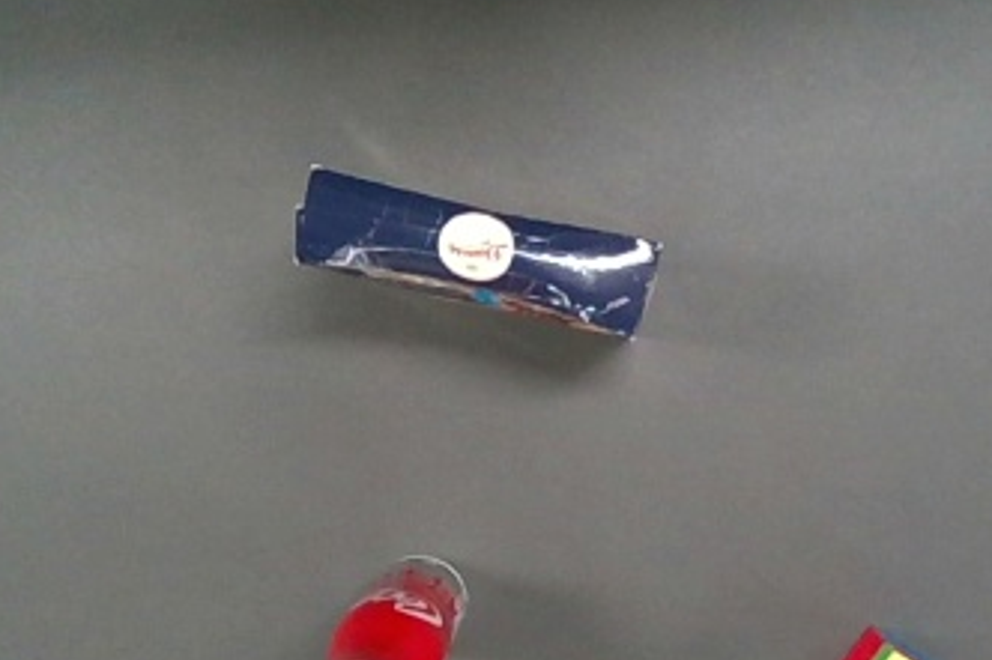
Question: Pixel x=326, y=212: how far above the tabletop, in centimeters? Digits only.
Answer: 12.3

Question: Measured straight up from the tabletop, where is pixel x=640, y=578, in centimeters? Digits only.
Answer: 0.0

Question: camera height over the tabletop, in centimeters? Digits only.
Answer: 62.7

